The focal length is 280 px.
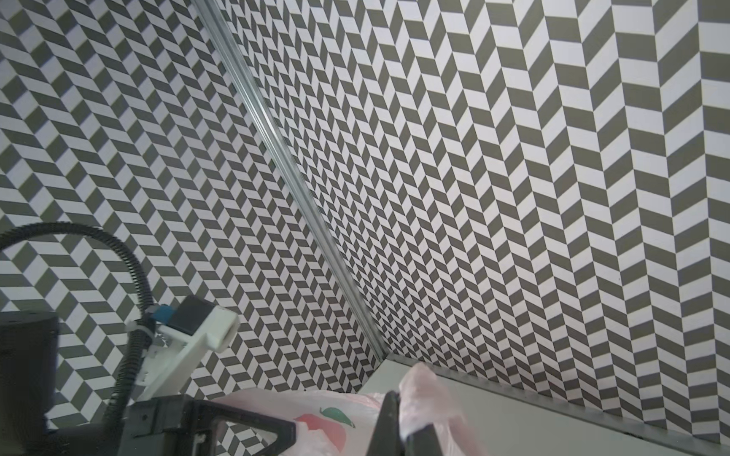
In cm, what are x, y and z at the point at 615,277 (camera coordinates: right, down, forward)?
(28.6, 5.3, 30.9)

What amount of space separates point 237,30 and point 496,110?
515 millimetres

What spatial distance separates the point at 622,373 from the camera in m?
0.356

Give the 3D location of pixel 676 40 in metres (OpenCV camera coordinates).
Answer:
(0.240, -0.136, 0.210)

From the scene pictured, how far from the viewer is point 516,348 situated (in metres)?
0.459

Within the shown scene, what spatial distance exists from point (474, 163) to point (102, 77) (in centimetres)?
58.9

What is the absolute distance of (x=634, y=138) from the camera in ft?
0.816

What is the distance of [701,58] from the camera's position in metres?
0.205

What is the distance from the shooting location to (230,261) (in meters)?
0.588

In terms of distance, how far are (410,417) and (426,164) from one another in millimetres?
372

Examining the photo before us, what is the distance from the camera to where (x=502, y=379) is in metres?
0.517

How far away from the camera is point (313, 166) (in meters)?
0.608

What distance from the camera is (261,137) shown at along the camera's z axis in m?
0.629

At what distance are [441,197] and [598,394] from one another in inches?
13.89

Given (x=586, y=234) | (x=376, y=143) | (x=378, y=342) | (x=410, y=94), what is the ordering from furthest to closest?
(x=378, y=342) > (x=376, y=143) > (x=410, y=94) > (x=586, y=234)

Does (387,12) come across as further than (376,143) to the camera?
No

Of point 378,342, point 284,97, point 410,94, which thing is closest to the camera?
point 410,94

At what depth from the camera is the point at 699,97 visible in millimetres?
214

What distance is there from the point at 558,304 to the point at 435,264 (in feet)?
0.616

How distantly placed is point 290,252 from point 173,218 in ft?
0.765

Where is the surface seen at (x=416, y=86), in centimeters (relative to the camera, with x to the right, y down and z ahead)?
(6.8, -17.3, 37.1)

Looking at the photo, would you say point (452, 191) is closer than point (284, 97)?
Yes

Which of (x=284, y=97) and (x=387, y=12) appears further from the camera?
(x=284, y=97)
